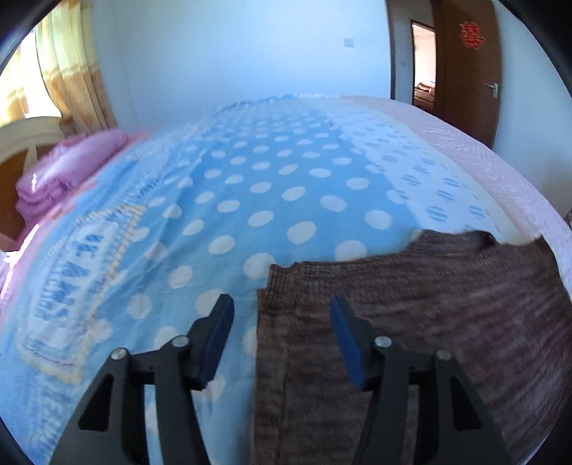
In the real scene, the bed near (x=250, y=186) and the brown knit garment near (x=411, y=322) are separated by 0.271 m, point to point.
In the real scene, the spot at (x=439, y=207) and the spot at (x=252, y=401) are separated by 0.301 m, point to point.
In the real scene, the spot at (x=212, y=201) and the spot at (x=356, y=83) are separated by 2.088 m, point to point.
In the real scene, the spot at (x=363, y=175) and the spot at (x=265, y=427) are separated by 0.320 m, point to point.
Between the bed near (x=250, y=186) and the brown knit garment near (x=411, y=322), the lens is nearest to the brown knit garment.
